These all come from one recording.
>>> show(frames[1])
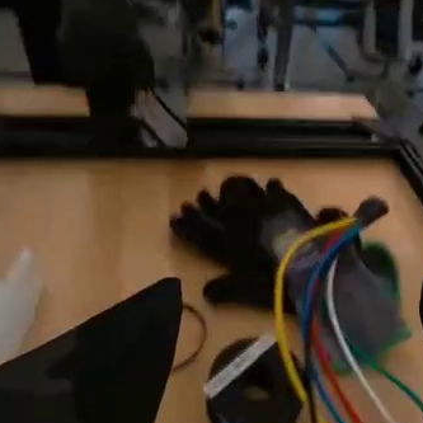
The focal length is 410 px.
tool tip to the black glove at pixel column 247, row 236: 29.0 cm
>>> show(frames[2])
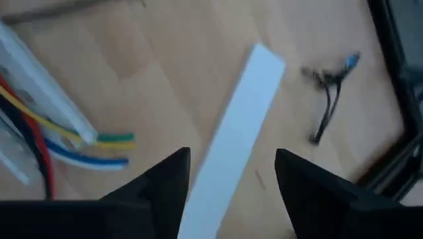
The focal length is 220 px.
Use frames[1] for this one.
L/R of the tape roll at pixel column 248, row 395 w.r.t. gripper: Left
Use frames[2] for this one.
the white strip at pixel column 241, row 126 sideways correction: 2.0 cm right
